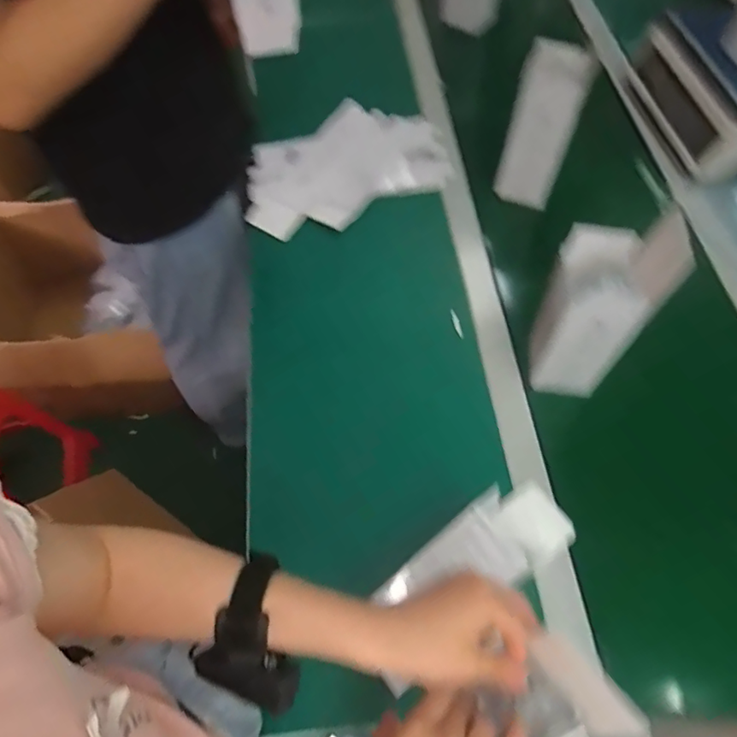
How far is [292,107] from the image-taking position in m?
1.446

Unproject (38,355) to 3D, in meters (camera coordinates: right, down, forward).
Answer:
(-0.791, -0.032, 1.283)

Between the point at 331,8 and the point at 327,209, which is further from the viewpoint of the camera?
the point at 331,8

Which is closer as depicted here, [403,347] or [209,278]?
[403,347]

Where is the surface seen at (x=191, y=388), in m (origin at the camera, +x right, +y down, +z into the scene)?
(-0.374, 0.042, 1.130)

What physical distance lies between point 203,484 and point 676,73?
136.4cm

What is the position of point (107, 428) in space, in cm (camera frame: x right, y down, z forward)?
(-71.2, 16.4, 146.2)

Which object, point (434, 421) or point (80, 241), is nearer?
point (434, 421)

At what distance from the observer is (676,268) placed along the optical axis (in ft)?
1.564

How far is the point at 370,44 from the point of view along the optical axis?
1.376 meters

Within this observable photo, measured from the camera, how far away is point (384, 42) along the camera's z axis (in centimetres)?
137.2

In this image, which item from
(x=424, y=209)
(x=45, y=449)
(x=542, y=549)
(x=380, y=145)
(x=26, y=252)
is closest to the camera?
(x=542, y=549)

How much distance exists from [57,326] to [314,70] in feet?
3.458

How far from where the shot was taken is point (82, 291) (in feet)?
5.308

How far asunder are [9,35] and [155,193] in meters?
0.288

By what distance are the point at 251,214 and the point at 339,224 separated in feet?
0.435

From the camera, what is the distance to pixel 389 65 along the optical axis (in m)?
1.433

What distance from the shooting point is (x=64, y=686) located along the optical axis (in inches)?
7.84

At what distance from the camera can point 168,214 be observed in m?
0.798

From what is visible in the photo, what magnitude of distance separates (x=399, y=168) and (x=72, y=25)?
1.529 feet

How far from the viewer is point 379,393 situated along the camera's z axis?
0.713 meters

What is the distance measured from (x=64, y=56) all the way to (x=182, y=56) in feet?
0.522

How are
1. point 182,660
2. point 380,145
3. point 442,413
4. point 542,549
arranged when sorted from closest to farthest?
point 182,660
point 542,549
point 442,413
point 380,145
